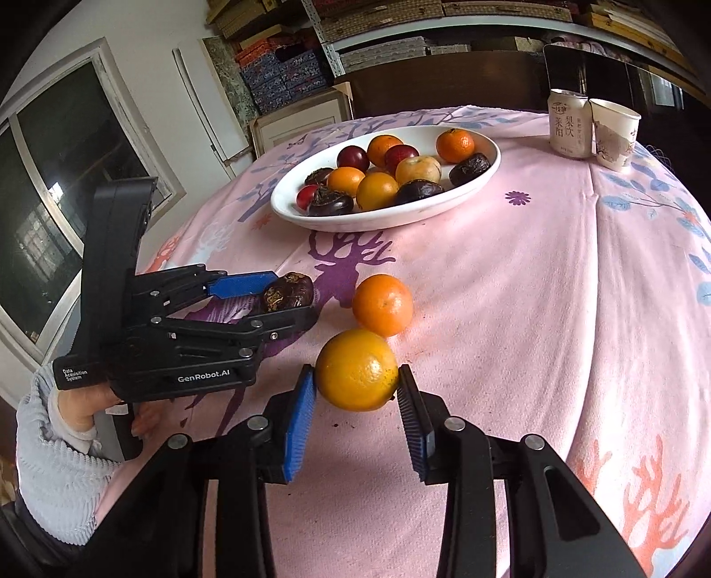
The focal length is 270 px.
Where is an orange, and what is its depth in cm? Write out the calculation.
Position in the image: (356, 366)
Edges: (315, 370), (397, 370)
Span in the image = 397 - 315 = 82 px
Real span ≈ 3.4 cm
Distance from the camera = focal length * real span / span in the image = 270 * 3.4 / 82 = 11.2 cm
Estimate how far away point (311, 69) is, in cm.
100.2
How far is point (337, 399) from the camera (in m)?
0.105
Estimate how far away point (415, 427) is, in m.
0.079
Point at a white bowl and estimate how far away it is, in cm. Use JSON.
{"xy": [421, 137], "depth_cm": 32.5}
